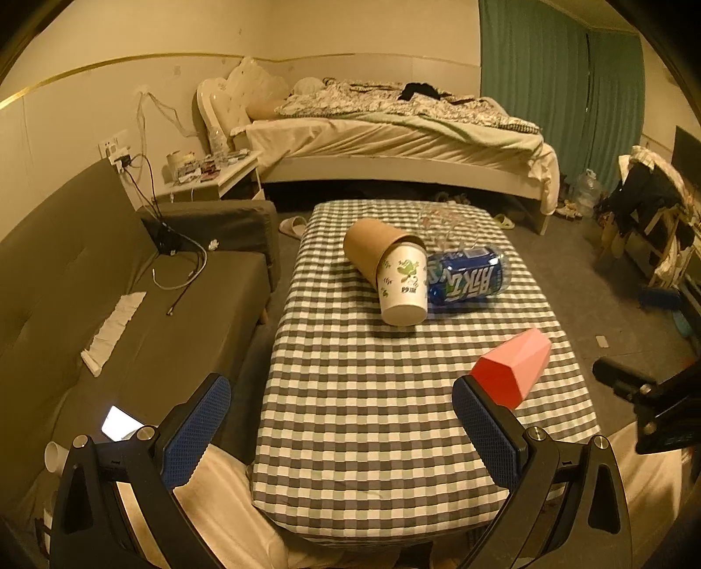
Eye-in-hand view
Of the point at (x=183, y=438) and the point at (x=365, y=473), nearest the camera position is the point at (x=183, y=438).
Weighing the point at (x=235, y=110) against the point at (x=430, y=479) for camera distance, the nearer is the point at (x=430, y=479).
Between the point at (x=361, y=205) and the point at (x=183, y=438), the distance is 55.6 centimetres.
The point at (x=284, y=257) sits 128.0 centimetres from the camera.
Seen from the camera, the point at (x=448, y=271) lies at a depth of 29.7 centimetres.
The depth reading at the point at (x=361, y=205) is 55.7 centimetres.
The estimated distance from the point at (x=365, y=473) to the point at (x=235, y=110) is 182.5 centimetres.
